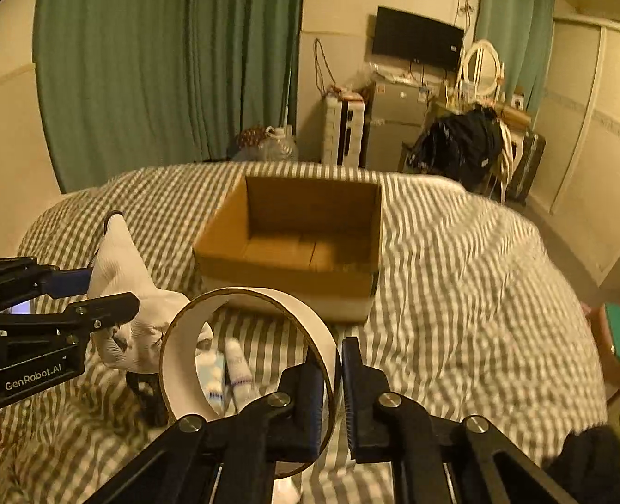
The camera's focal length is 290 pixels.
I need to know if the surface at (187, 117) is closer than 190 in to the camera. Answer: Yep
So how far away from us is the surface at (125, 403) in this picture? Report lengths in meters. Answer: 0.25
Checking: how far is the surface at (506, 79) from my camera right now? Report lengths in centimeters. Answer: 176
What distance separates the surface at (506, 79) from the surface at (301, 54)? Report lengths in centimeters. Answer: 182
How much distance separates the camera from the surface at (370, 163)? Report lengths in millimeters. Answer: 2063
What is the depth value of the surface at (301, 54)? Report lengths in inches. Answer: 74
